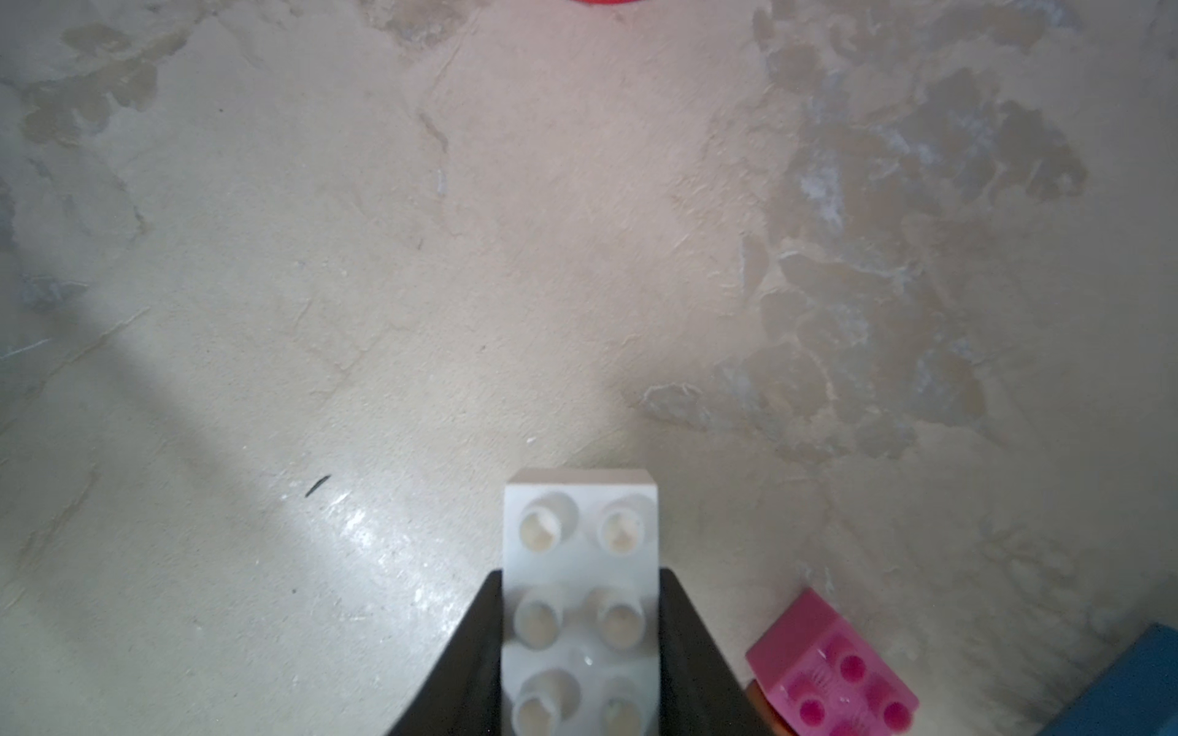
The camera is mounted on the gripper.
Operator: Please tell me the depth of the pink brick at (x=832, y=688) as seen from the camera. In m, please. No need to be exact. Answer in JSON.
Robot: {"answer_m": 0.12}
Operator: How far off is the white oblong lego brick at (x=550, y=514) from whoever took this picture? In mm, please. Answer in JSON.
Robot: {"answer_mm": 84}
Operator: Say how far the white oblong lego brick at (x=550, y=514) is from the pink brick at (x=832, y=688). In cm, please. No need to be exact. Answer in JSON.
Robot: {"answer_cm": 11}
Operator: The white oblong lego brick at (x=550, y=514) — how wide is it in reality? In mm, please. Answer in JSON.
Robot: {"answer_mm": 13}
